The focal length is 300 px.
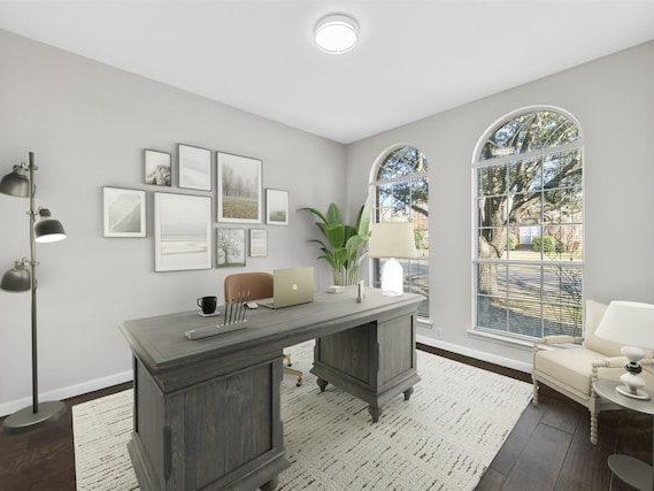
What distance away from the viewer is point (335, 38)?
2.29m

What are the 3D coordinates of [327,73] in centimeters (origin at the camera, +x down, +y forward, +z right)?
(-163, 284, -1)

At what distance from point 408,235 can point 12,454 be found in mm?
2990

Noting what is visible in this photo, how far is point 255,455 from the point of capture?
4.96ft

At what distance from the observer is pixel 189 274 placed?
3141 mm

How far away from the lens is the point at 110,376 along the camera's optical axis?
2.69 metres

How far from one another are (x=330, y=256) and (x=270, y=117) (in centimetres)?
203

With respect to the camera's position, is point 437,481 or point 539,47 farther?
point 539,47

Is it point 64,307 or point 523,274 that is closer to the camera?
point 64,307

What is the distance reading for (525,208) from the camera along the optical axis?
325 cm

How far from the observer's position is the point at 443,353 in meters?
3.60

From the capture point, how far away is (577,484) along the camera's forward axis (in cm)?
168

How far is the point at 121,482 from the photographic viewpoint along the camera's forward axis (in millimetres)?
1599

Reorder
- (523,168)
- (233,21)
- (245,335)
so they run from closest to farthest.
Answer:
(245,335), (233,21), (523,168)

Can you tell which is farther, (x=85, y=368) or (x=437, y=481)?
(x=85, y=368)

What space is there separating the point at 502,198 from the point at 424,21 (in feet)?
6.68

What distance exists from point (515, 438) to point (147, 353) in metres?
2.33

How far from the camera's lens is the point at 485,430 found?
213 cm

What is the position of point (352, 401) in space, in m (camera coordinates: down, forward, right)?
(1.27, 2.46, 0.20)

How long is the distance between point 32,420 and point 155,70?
2988mm

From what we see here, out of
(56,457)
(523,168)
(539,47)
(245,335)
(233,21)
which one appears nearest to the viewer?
(245,335)

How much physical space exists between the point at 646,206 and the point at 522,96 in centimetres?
148

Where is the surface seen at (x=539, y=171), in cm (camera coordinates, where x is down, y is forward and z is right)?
(-75, 316, 217)
